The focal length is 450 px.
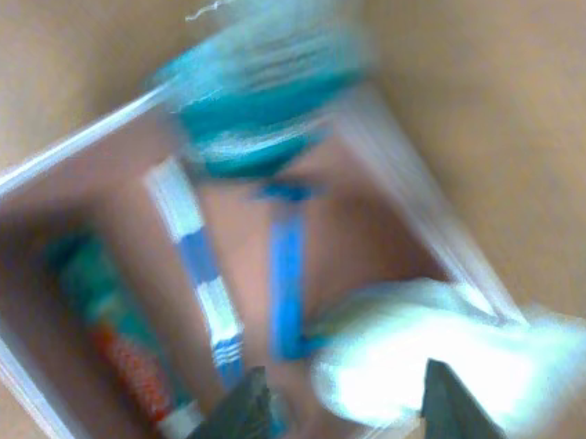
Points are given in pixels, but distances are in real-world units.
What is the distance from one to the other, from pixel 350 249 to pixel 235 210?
85 mm

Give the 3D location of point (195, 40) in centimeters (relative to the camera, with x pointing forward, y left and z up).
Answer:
(32.9, 6.9, 12.8)

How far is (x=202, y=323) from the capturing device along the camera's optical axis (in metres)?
0.297

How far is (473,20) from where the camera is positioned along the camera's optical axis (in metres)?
0.370

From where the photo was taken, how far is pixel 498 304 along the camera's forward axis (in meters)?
0.334

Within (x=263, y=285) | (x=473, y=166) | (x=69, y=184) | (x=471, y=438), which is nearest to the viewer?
(x=471, y=438)

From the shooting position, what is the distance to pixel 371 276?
31.8 cm

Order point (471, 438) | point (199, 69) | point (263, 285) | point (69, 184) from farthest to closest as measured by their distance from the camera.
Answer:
point (263, 285) → point (69, 184) → point (199, 69) → point (471, 438)

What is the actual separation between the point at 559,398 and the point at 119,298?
1.082ft

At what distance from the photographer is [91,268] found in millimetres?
290

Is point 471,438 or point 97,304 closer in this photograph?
point 471,438

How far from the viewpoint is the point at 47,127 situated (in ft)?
0.998

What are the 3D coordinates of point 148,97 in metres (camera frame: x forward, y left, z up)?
(0.225, 0.070, 0.060)

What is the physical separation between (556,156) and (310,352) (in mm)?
263

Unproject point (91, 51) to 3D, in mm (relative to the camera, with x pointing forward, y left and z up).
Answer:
(316, 135, 114)

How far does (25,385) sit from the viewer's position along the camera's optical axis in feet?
0.667

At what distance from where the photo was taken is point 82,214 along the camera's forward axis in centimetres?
29.6

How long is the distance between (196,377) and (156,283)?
0.215ft

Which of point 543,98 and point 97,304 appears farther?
point 543,98

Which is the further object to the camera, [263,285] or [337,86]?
[263,285]

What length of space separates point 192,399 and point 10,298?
120mm

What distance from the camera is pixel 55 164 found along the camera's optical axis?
0.216m
